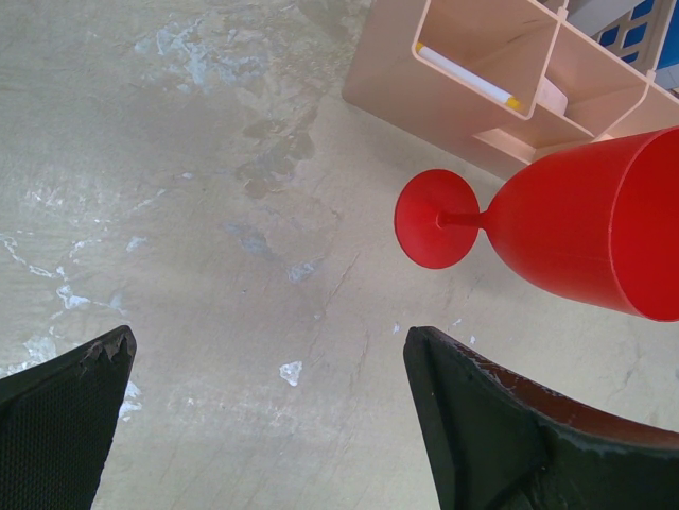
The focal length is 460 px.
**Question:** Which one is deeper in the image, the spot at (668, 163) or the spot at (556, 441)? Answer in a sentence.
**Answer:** It's the spot at (668, 163).

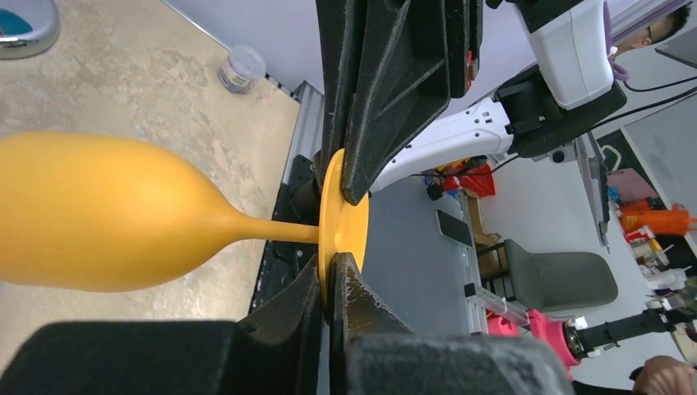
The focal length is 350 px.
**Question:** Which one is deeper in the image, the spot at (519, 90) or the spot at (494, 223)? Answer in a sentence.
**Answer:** It's the spot at (494, 223).

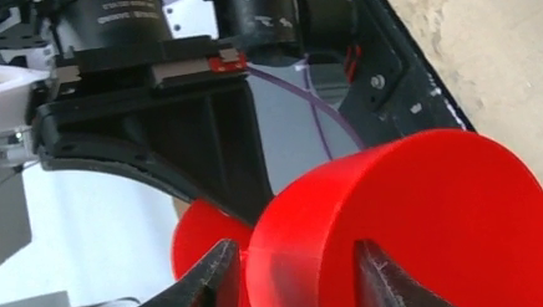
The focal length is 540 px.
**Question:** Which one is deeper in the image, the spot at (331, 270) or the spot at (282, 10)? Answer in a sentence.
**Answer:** It's the spot at (282, 10).

